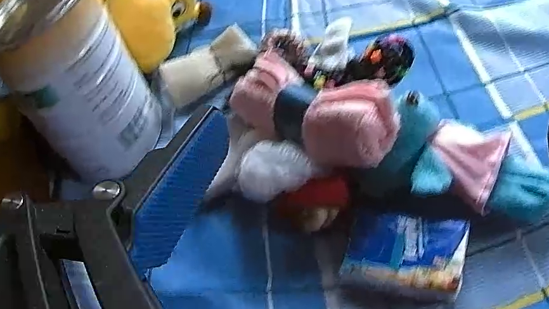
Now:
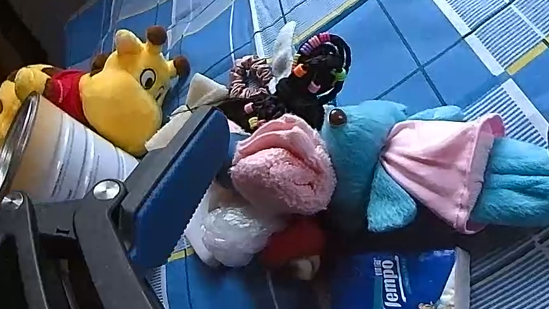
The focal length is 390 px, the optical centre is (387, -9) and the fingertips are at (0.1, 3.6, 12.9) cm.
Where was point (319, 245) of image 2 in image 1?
[343, 201]
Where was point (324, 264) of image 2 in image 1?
[338, 219]
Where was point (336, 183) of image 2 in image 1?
[391, 148]
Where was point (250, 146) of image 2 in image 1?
[337, 95]
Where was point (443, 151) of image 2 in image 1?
[480, 146]
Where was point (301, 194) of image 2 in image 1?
[373, 145]
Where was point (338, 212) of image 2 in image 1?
[376, 174]
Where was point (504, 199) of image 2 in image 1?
[513, 193]
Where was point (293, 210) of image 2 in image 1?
[356, 158]
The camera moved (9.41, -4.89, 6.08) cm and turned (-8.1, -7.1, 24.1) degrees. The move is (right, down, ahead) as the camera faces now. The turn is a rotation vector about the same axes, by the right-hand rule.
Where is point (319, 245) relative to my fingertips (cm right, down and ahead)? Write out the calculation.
Same point in image 1: (343, 201)
Lens distortion: too large to triangulate
Estimated depth ≈ 19.3 cm
Right of the camera ≈ -4.0 cm
Down from the camera ≈ 15.0 cm
Offset = (right, down, depth) - fingertips = (-4.0, 15.0, 19.3) - (0.1, 3.6, 12.9) = (-4.1, 11.4, 6.4) cm
Between the fingers? no
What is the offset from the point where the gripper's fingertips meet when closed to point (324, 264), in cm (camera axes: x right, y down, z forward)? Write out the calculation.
Same point in image 1: (338, 219)
Lens distortion: too large to triangulate
Estimated depth ≈ 20.0 cm
Right of the camera ≈ -4.0 cm
Down from the camera ≈ 17.2 cm
Offset = (right, down, depth) - fingertips = (-4.0, 17.2, 20.0) - (0.1, 3.6, 12.9) = (-4.1, 13.6, 7.1) cm
Between the fingers? no
